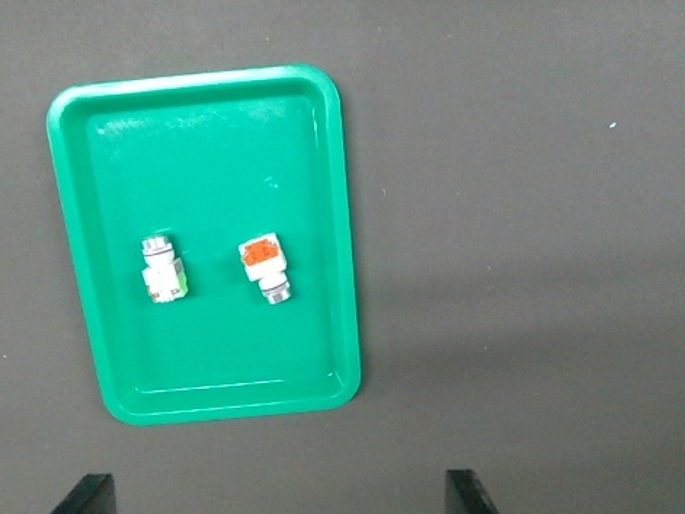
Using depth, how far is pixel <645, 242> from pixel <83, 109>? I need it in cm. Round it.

56 centimeters

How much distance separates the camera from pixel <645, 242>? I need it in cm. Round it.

58 centimeters

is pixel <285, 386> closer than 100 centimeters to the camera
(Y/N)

Y

